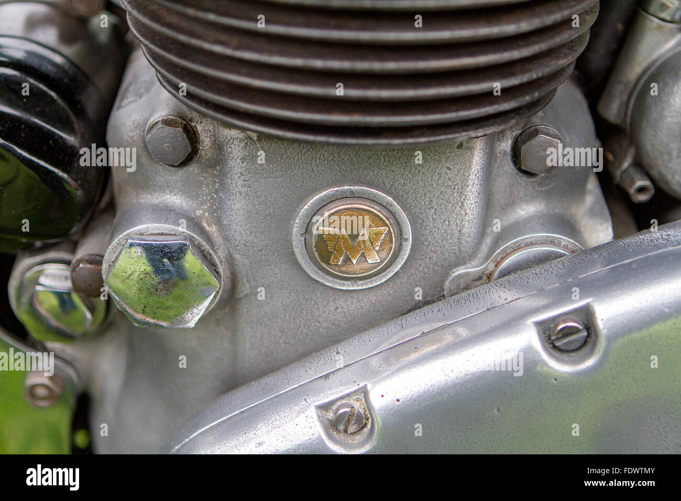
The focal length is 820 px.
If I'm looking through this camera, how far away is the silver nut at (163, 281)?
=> About 23.6 centimeters
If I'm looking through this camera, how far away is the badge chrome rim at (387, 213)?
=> About 24.0 centimeters
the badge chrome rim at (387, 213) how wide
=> About 3.5 centimeters
